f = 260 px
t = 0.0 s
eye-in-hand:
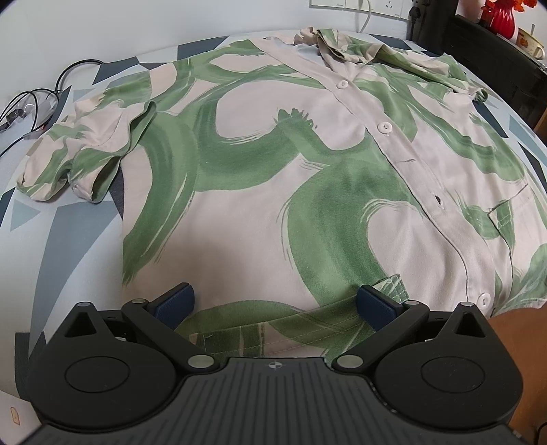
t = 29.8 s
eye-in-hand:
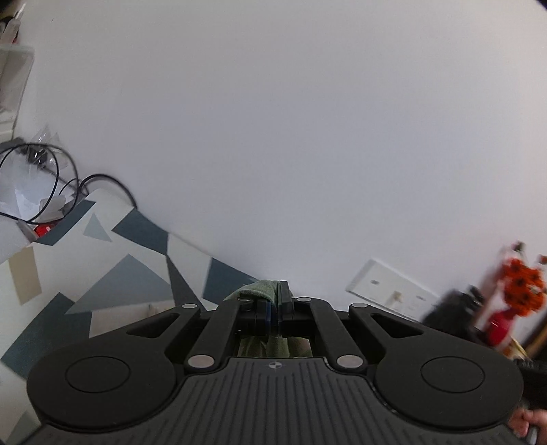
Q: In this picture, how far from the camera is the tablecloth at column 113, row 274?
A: That's 28.9 cm.
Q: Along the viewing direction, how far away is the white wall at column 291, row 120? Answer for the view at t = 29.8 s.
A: Somewhere near 39.0 cm.
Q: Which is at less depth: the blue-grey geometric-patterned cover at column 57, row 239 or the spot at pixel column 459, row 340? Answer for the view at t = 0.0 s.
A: The spot at pixel column 459, row 340, it seems.
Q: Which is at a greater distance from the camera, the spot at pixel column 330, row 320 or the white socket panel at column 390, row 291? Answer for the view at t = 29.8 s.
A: The white socket panel at column 390, row 291 lies farther out.
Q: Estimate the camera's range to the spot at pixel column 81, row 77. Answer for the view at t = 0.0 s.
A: It's 33.1 cm away.
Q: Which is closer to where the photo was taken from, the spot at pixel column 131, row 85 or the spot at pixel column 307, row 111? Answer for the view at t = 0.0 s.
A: The spot at pixel column 307, row 111, I think.
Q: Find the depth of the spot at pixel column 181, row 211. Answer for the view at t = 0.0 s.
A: Maybe 16.9 cm.
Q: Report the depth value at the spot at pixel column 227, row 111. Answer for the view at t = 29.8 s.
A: Roughly 37.8 cm from the viewpoint.
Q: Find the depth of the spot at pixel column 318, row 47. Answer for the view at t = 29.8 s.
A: Around 33.2 cm.
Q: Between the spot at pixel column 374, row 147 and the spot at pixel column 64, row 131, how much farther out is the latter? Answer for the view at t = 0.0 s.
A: 4.0 cm.
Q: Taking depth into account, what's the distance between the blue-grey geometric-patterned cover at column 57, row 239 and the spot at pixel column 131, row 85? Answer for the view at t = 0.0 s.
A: It's about 22.4 cm.
